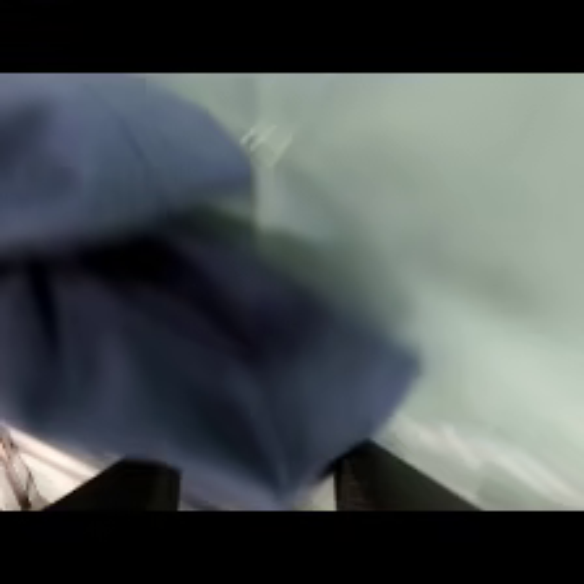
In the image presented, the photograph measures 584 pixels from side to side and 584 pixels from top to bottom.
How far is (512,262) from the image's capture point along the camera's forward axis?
0.13m

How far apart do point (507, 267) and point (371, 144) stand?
0.135 ft

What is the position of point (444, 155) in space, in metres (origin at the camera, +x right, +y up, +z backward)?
(0.040, 0.035, -0.124)

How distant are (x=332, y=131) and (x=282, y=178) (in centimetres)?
1.9

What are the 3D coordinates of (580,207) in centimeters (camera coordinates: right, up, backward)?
(6.5, 2.3, -11.9)

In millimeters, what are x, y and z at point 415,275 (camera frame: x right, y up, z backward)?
(40, 12, -147)

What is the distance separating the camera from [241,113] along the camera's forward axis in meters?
0.14

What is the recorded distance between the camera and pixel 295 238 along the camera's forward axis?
157 millimetres

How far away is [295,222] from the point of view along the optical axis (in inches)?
6.04

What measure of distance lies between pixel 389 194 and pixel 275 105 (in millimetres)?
33

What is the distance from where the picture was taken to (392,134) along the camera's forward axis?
4.95 inches

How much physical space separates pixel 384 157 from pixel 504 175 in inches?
0.98

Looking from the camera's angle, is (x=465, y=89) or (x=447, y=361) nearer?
(x=465, y=89)

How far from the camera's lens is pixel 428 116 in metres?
0.12

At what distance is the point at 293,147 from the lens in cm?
13.9

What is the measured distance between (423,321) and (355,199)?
0.04 meters

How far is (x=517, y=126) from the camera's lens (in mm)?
114

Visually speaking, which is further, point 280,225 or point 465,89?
point 280,225

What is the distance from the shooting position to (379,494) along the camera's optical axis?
5.79 inches
